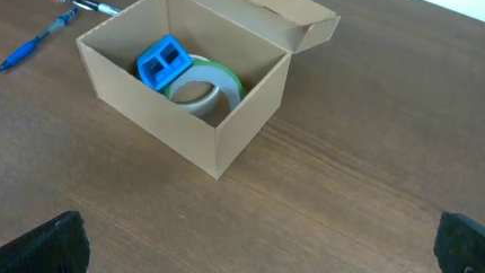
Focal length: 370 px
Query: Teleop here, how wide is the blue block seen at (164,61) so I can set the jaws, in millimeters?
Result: 56 millimeters.
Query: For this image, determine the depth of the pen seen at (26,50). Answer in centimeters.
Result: 49 centimeters.
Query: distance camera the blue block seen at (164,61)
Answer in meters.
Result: 0.40 meters.
